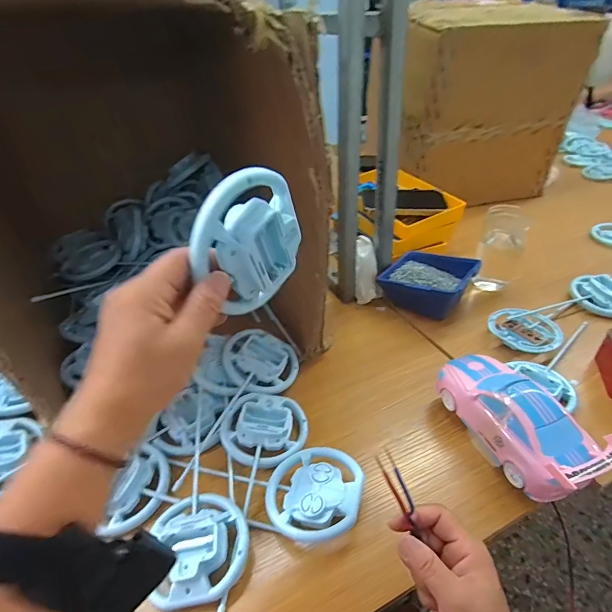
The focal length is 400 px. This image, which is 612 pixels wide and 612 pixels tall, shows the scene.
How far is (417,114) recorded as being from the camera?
0.856 meters

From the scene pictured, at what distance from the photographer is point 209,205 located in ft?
0.865

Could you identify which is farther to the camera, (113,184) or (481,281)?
(113,184)

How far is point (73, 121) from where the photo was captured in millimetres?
719

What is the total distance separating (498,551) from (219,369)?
97.3 cm

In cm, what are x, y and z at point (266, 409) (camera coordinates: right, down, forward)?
(-4.8, 13.2, 49.3)

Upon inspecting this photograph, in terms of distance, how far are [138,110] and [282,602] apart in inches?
30.24

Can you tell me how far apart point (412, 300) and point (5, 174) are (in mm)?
682

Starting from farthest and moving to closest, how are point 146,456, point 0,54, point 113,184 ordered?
point 113,184
point 0,54
point 146,456

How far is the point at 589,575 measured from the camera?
92.7 cm

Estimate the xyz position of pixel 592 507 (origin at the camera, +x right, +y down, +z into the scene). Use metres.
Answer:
(0.827, 0.583, 1.052)

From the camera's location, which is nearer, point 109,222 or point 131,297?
point 131,297

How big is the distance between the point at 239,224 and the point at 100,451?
162 mm

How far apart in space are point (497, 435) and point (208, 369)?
359 mm

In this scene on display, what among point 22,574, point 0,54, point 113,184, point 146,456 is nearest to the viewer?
point 22,574

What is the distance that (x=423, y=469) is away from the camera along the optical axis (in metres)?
0.438

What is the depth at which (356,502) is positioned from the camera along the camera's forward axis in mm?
391

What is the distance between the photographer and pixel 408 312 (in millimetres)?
668

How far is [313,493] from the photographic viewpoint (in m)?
0.400

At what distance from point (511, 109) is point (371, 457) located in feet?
2.753

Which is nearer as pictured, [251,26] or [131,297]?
[131,297]

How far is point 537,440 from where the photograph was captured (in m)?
0.366

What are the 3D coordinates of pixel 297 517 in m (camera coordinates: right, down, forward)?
(-0.008, 0.217, 0.389)
